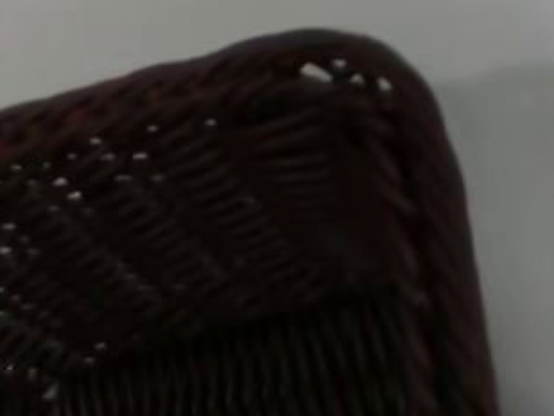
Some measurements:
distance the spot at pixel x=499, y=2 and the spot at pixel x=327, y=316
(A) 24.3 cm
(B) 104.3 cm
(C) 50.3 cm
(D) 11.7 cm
D

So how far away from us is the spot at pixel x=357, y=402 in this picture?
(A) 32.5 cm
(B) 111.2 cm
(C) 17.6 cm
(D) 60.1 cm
A

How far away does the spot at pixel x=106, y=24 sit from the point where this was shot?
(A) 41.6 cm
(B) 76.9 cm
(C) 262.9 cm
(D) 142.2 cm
A

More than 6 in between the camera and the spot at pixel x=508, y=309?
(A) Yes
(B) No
A

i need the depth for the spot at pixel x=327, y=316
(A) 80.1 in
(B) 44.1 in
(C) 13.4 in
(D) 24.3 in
C

